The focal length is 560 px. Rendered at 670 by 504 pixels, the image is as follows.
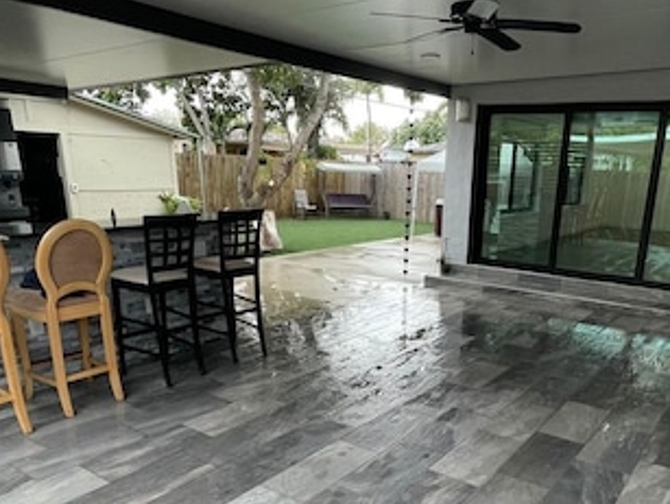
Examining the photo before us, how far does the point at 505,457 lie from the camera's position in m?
2.76

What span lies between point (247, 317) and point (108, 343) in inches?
81.3

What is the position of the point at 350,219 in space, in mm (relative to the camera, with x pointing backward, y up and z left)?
(-16815, 775, -597)

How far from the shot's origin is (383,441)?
2967mm

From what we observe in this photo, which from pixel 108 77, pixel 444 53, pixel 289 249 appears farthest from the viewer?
pixel 289 249

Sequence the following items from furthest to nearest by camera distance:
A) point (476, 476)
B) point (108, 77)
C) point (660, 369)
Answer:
point (108, 77) > point (660, 369) > point (476, 476)

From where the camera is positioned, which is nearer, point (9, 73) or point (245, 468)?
point (245, 468)

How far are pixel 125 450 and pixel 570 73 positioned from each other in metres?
5.74

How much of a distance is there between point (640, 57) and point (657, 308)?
2.54m

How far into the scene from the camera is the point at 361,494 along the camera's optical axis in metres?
2.44

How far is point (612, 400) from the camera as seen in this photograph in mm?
3448

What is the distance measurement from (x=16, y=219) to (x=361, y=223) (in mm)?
10034

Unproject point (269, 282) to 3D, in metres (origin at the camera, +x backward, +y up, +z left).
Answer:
(-7.39, -0.46, 0.76)

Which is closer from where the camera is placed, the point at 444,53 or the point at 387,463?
the point at 387,463

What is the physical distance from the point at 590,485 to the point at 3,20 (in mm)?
5119

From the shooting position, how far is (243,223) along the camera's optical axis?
4.41m

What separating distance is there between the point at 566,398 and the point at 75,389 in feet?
10.7

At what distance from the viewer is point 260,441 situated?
9.90 feet

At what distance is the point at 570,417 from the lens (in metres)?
3.20

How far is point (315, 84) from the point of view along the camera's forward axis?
14061 mm

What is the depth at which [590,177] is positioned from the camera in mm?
6610

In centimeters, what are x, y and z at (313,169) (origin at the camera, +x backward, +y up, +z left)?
(-1705, 217, 44)

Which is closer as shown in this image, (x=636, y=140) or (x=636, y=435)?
(x=636, y=435)
